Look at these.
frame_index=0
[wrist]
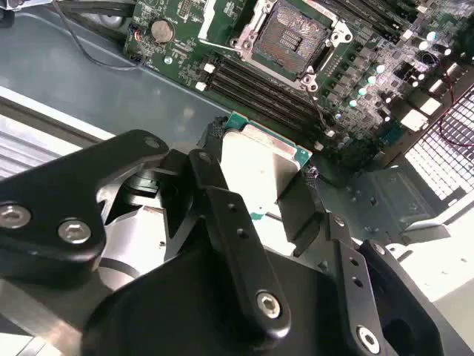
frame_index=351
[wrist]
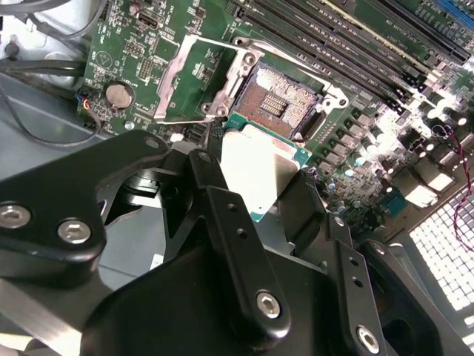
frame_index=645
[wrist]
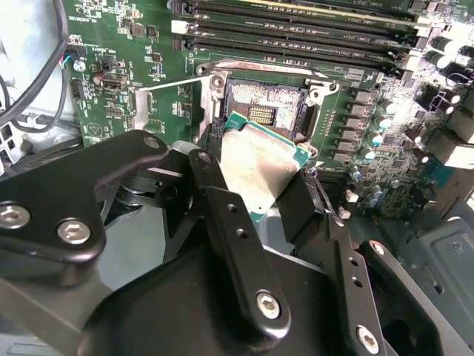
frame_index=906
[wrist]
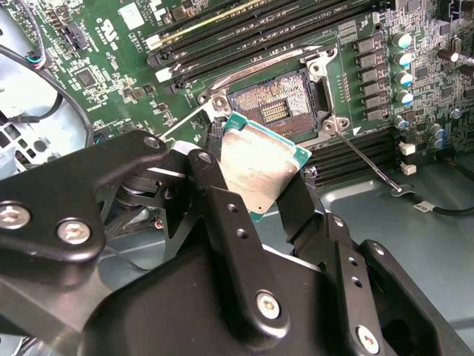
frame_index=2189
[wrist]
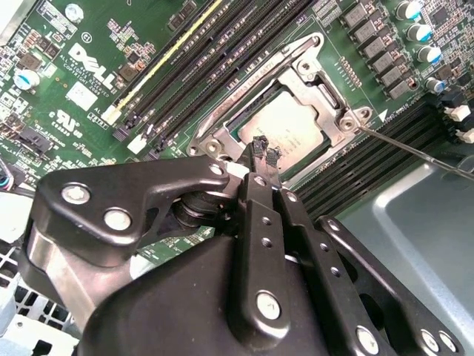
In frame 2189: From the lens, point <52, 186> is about 7.1 cm away.
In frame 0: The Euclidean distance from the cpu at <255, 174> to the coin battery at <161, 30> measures 20.2 cm.
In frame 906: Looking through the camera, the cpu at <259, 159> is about 14.7 cm away.
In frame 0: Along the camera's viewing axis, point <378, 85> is 30.7 cm out.
